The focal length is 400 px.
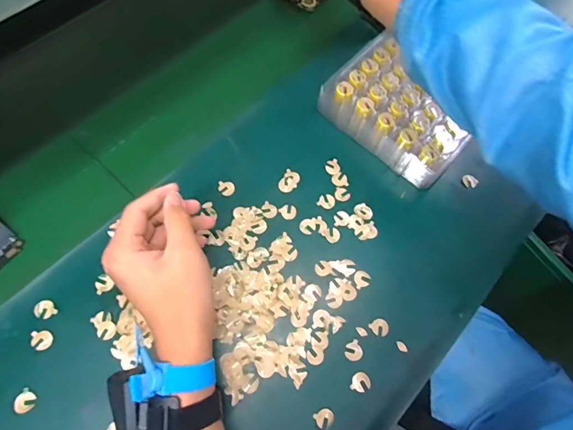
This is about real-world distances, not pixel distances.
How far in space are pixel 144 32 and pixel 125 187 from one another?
1.395 feet

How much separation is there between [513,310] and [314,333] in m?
0.499

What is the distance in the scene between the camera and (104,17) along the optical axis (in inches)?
28.26

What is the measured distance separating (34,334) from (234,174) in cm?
25.5

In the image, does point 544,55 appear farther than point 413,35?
No

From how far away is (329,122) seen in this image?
0.498 m

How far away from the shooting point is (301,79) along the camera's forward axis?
519 mm

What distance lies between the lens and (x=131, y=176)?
47.5 centimetres

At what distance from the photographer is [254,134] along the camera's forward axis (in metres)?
0.495

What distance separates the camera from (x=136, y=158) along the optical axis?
0.485 metres

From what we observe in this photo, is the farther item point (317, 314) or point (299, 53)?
point (299, 53)

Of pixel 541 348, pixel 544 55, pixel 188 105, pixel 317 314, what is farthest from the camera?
pixel 541 348

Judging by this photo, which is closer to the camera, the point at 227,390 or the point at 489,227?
the point at 227,390

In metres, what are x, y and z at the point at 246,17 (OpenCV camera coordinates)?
(-0.061, -0.298, 0.602)

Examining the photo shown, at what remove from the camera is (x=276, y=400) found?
0.376 metres

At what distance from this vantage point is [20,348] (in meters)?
0.379

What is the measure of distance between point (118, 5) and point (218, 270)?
0.566 metres

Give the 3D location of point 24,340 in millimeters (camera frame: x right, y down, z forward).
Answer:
(-246, 118, 383)

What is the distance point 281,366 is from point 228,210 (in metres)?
0.175

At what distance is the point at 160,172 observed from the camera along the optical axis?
1.576ft

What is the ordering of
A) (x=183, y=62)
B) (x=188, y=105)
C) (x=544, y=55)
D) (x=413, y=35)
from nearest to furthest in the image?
(x=544, y=55) → (x=413, y=35) → (x=188, y=105) → (x=183, y=62)

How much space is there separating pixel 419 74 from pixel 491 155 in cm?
10.1

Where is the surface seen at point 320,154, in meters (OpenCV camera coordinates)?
(0.042, -0.074, 0.486)
